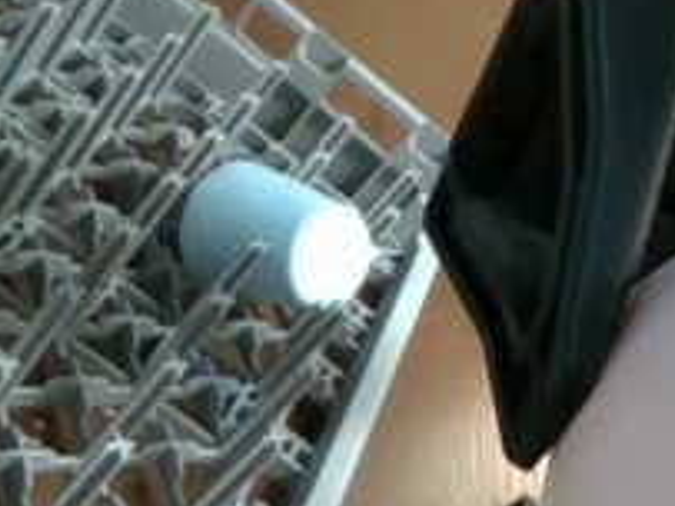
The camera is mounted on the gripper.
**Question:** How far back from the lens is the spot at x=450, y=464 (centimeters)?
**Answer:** 68.7

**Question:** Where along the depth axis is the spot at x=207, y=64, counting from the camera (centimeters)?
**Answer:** 73.4

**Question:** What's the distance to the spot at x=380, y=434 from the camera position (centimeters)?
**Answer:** 66.8

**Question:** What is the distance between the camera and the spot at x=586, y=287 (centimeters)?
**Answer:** 12.0

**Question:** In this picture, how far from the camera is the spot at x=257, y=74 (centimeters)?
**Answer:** 73.4

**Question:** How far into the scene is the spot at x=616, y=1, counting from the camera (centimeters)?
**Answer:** 13.4

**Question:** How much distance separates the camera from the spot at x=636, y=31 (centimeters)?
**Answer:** 13.1

